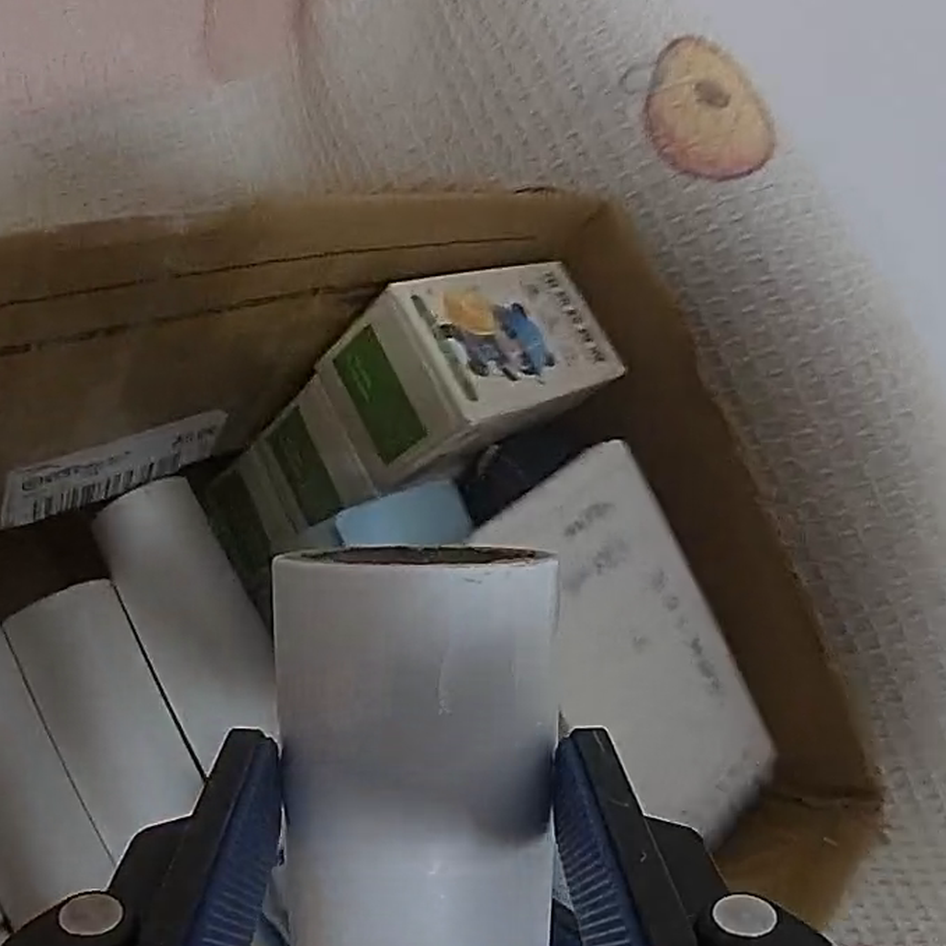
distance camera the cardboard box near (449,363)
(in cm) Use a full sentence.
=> From the viewpoint of this photo, the cardboard box near (449,363) is 23.5 cm away.
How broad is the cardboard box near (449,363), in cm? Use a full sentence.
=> A grasp on the cardboard box near (449,363) requires a jaw opening of about 5.2 cm.
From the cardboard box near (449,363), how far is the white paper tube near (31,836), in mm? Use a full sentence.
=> Going straight from the cardboard box near (449,363) to the white paper tube near (31,836) covers 195 mm.
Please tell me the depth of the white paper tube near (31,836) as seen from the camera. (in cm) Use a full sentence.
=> The white paper tube near (31,836) sits 23.9 cm from the camera.
